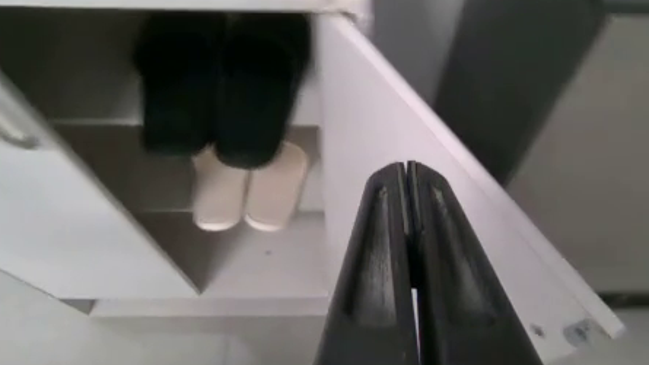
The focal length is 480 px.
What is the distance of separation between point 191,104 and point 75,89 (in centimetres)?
14.1

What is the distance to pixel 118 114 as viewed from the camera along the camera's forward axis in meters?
0.569

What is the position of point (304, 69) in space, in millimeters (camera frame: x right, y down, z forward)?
(-23, -132, 570)

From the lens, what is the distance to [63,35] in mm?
595

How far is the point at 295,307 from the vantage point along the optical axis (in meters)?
1.135

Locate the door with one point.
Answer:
(521, 264)

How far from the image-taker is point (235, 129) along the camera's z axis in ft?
1.825

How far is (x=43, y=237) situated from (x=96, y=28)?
1.171 feet

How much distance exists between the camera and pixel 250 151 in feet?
1.849

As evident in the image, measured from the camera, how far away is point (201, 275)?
3.499ft

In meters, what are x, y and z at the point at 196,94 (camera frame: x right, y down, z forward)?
(-0.144, -0.100, 0.563)

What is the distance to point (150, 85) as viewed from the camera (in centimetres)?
56.9

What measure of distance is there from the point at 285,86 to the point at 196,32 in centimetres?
12.0

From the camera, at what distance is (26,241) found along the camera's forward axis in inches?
30.76
